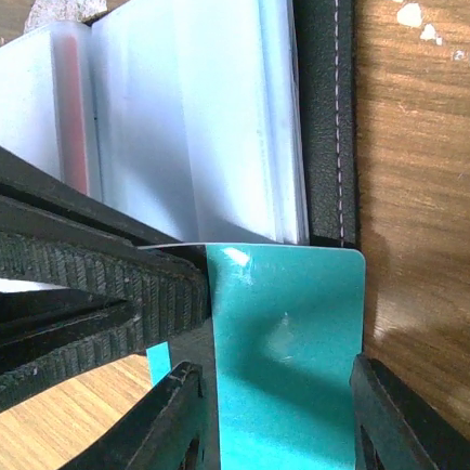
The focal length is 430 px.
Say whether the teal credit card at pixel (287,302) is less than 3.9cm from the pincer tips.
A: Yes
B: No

A

